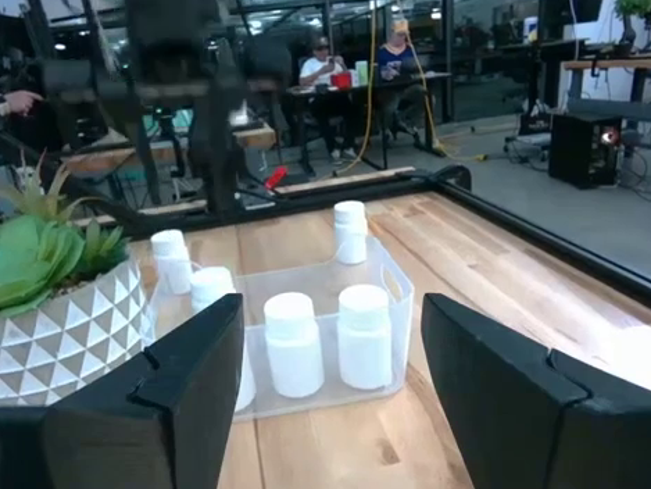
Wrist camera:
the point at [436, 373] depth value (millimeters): 98
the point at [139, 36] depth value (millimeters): 318
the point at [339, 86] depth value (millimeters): 4189
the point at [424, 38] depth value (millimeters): 4296
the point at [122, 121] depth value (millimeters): 338
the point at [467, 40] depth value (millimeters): 4299
